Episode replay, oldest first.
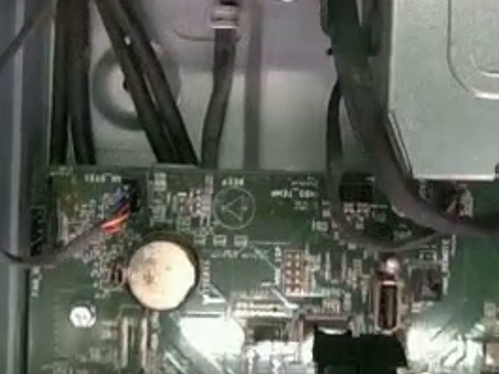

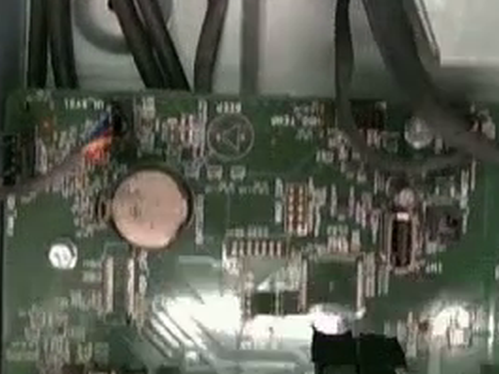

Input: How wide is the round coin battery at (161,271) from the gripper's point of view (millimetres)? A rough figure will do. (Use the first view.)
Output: 21 mm
